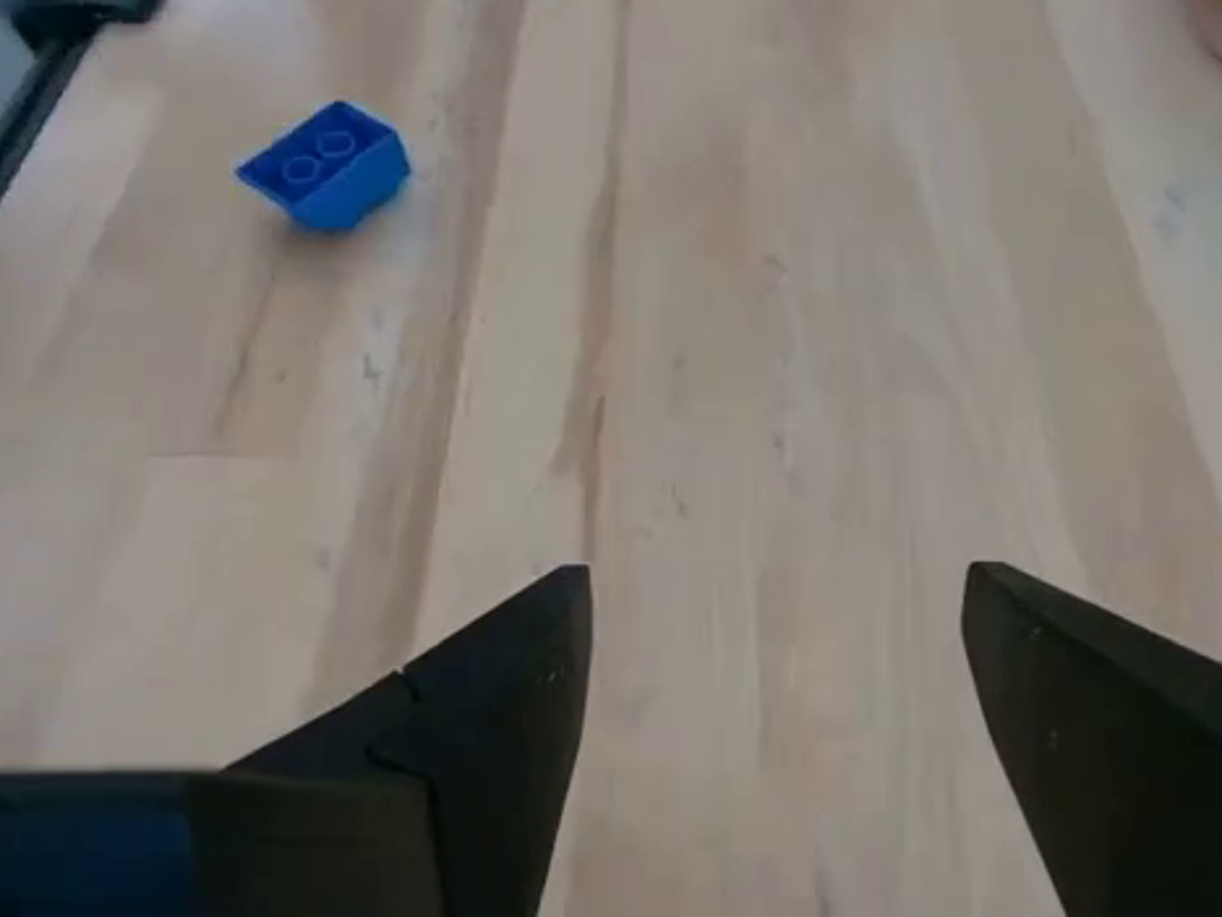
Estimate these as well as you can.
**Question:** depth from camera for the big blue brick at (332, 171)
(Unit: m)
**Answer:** Around 0.296 metres.

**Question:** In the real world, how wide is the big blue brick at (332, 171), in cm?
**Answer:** Maybe 4.7 centimetres.

